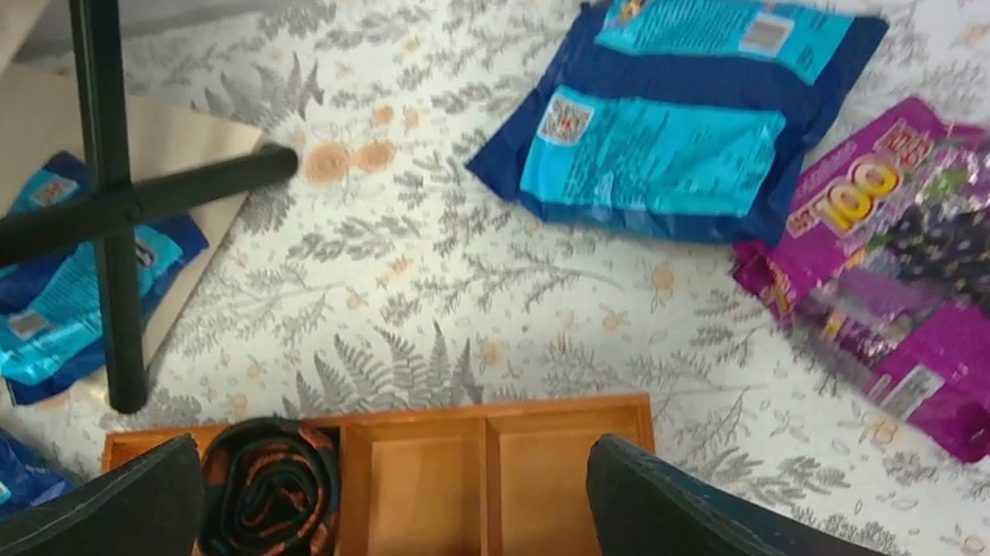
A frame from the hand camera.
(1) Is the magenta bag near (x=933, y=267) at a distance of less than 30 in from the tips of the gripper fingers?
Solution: Yes.
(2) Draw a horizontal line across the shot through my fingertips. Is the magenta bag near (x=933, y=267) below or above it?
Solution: Above.
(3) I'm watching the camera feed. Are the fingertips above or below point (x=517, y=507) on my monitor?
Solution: Above.
